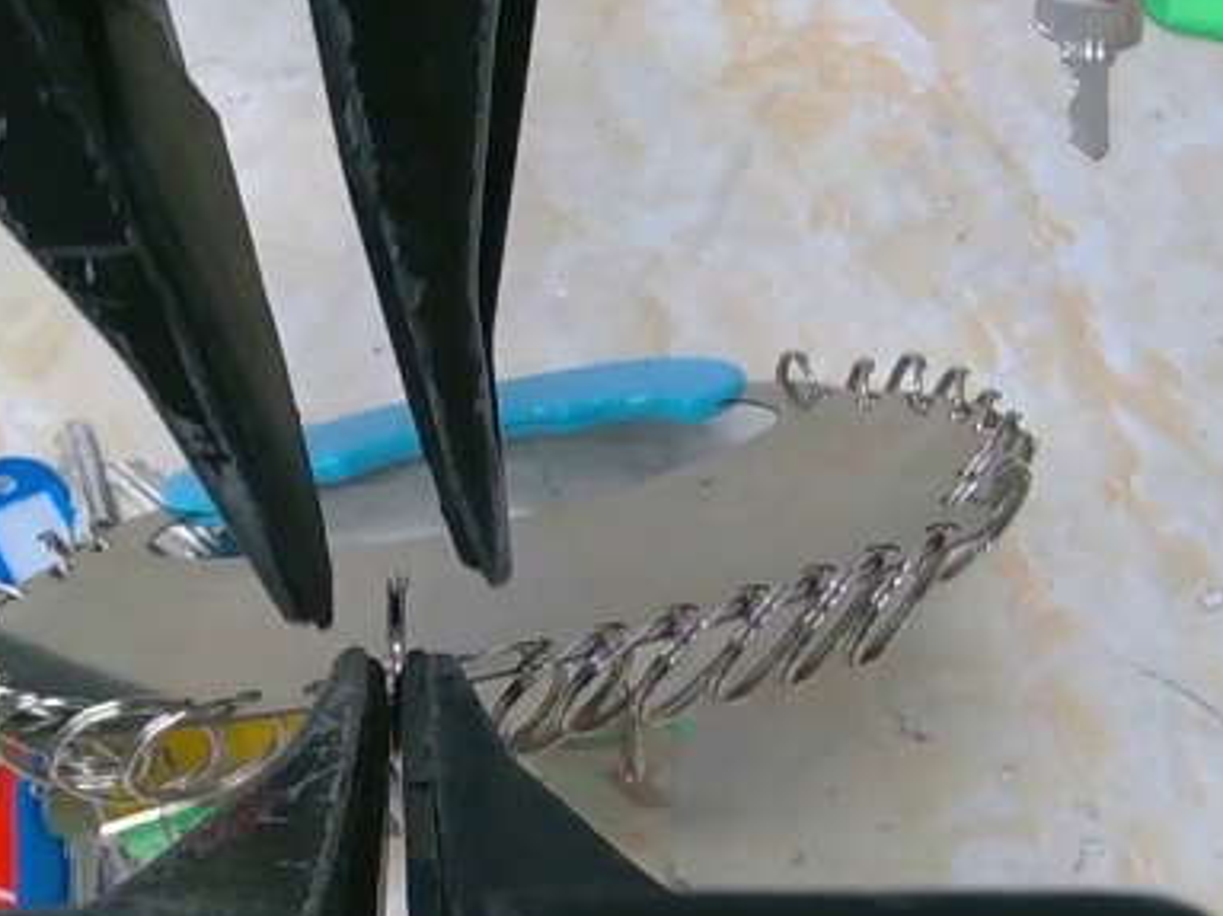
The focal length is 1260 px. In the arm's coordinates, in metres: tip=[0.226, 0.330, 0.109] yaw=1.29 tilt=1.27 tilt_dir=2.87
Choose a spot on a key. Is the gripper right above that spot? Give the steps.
Key: pixel (1090, 14)
Where the gripper would land: (428, 816)
Offset right in the picture ≈ 0.161 m
Offset up in the picture ≈ 0.189 m
Picture right, in the arm's axes = (cos(yaw), sin(yaw)) = (cos(1.29), sin(1.29)) = (0.277, 0.961)
Picture up, in the arm's axes = (-sin(yaw), cos(yaw)) = (-0.961, 0.277)
Move = offset right * picture right + offset up * picture up = 0.161 * (0.277, 0.961) + 0.189 * (-0.961, 0.277) = (-0.137, 0.207) m
Goal = tip + move = (0.226, 0.330) + (-0.137, 0.207) = (0.089, 0.537) m
Length of the move = sqrt((-0.137)^2 + 0.207^2) = 0.248 m
Lined up (within 0.02 m)? 0.248 >= 0.02, so no
